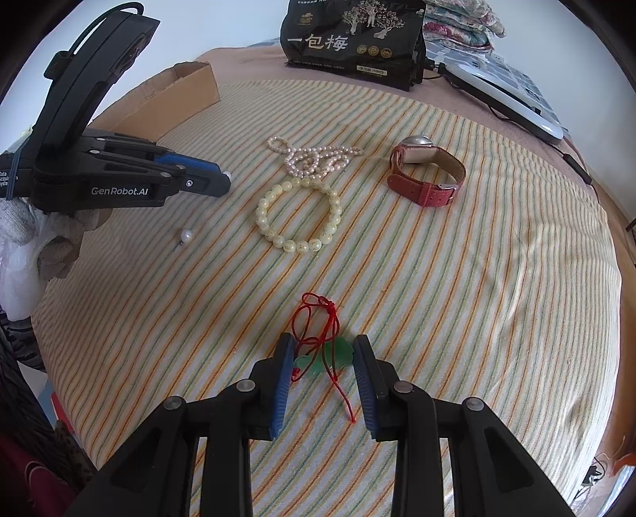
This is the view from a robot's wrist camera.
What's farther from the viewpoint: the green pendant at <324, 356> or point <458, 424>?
The green pendant at <324, 356>
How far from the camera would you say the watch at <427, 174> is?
6.7 in
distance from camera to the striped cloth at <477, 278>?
5.2 in
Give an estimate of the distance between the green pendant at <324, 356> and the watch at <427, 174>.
6.2 in
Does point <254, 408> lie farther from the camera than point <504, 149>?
No
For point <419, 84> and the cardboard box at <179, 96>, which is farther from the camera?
Point <419, 84>
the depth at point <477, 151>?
7.2 in
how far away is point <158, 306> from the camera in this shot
5.4 in
